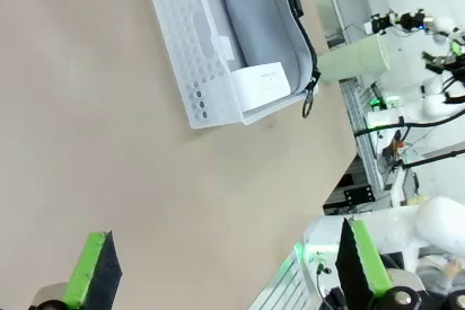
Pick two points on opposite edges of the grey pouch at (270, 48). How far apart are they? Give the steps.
True span ≈ 9.8 cm
Edge pixels: (244, 57), (307, 36)
Span in pixels = √((307 - 244)² + (57 - 36)²) = 66 px
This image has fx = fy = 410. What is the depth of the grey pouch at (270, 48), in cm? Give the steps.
Distance from the camera = focal length · true span / span in pixels = 410 · 9.8 / 66 = 60.9 cm
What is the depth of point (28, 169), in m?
0.290
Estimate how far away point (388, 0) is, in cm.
251.7
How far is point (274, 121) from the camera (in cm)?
65.7
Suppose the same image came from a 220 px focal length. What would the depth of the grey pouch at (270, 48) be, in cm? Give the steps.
Distance from the camera = focal length · true span / span in pixels = 220 · 9.8 / 66 = 32.7 cm
